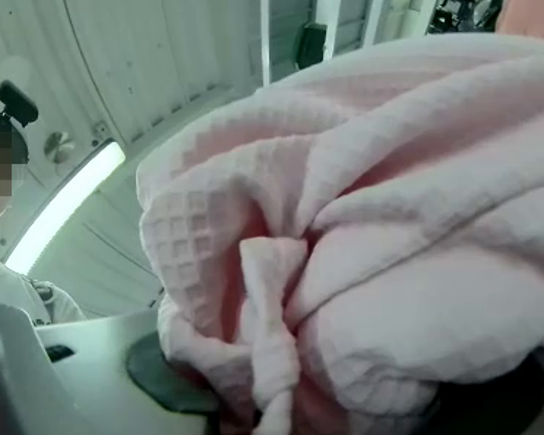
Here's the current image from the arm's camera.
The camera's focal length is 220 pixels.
Between point (265, 9) and point (272, 69), what's closest to the camera?
Answer:
It looks like point (265, 9) is nearer.
Between point (146, 109) and point (228, 84), what's closest to the camera?
Answer:
It looks like point (146, 109) is nearer.
Between point (239, 76) and point (285, 10), what's closest to the camera?
Answer:
It looks like point (285, 10) is nearer.
